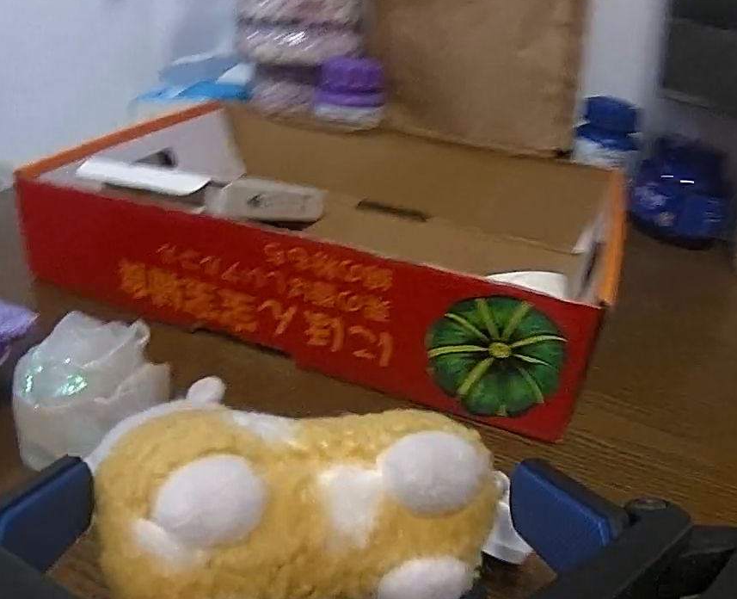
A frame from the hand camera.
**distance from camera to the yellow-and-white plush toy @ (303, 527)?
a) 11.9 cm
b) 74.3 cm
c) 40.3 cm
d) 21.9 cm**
a

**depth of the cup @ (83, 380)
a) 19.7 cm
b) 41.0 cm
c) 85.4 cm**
a

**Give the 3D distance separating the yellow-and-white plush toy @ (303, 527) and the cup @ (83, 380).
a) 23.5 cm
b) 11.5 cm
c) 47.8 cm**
b

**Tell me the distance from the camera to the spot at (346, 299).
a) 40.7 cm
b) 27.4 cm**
b

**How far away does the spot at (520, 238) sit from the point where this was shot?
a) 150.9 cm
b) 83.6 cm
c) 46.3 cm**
c

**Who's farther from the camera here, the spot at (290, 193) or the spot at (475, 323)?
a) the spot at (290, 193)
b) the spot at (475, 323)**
a

